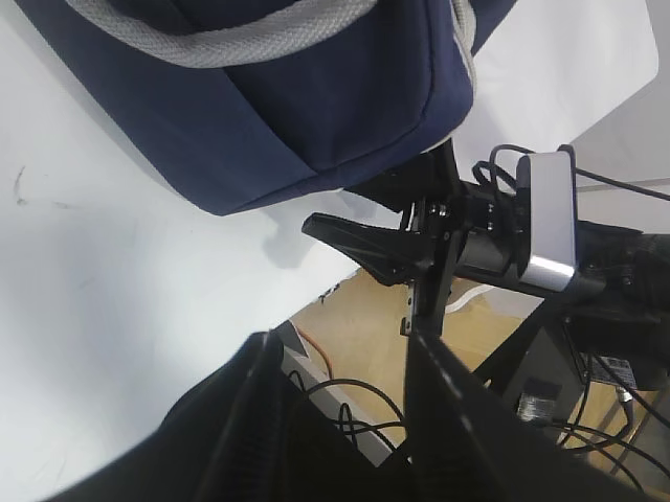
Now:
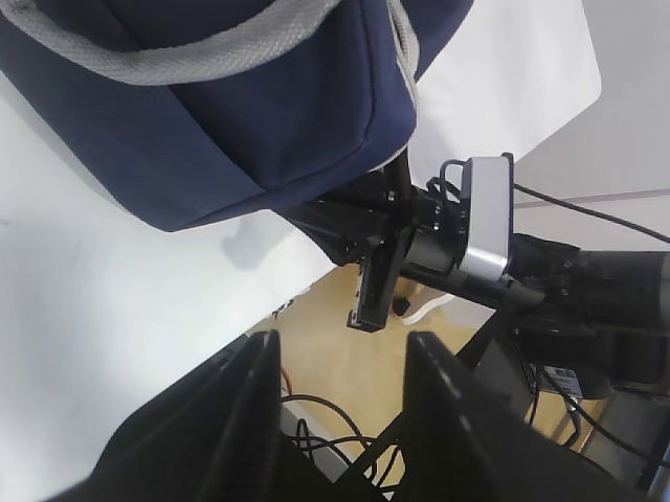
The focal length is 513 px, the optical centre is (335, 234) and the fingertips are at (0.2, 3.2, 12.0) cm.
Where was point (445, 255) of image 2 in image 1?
[501, 255]
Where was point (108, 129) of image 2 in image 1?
[164, 113]
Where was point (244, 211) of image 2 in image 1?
[294, 195]
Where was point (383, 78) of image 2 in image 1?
[442, 54]
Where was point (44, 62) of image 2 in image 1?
[103, 47]
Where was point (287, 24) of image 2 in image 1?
[343, 0]
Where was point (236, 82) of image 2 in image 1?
[290, 63]
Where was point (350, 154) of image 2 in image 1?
[407, 133]
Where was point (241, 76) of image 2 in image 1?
[297, 56]
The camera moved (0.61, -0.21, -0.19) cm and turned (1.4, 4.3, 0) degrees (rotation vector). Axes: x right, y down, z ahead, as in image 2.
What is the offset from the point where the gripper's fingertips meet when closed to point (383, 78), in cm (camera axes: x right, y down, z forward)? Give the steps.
Match in image 1: (442, 54)
Lens distortion: small
With the camera's turn undone = (442, 54) rotated by (-1.4, -4.3, 0) degrees = (402, 70)
Parallax in x = 402 - 383 = 19 px
Pixels from centre = 402 - 335 = 67 px
Depth = (focal length * move right - pixels from centre * move ahead) / parallax = (513 * 0.61 - 67 * (-0.19)) / 19 = (312.93 - (-12.73)) / 19 = 325.66 / 19 = 17.1 cm
Right of the camera = (x - centre x) * depth / focal length = (383 - 335) * 17.1 / 513 = 1.6 cm
Down from the camera = (y - centre y) * depth / focal length = (78 - 234) * 17.1 / 513 = -5.2 cm
From the fingertips = (right, down, depth) - fingertips = (1.6, -5.2, 17.1) - (0.2, 3.2, 12.0) = (1.4, -8.4, 5.1) cm
Between the fingers? no
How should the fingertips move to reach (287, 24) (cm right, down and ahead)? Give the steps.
Match in image 1: (343, 0)
Lens distortion: small
With the camera's turn undone = (343, 0) rotated by (-1.4, -4.3, 0) degrees = (305, 15)
Parallax in x = 305 - 287 = 18 px
Pixels from centre = 305 - 335 = -30 px
Depth = (focal length * move right - pixels from centre * move ahead) / parallax = (513 * 0.61 - (-30) * (-0.19)) / 18 = (312.93 - 5.7) / 18 = 307.23 / 18 = 17.1 cm
Right of the camera = (x - centre x) * depth / focal length = (287 - 335) * 17.1 / 513 = -1.6 cm
Down from the camera = (y - centre y) * depth / focal length = (24 - 234) * 17.1 / 513 = -7.0 cm
From the fingertips = (right, down, depth) - fingertips = (-1.6, -7.0, 17.1) - (0.2, 3.2, 12.0) = (-1.8, -10.2, 5.1) cm
Between the fingers? no
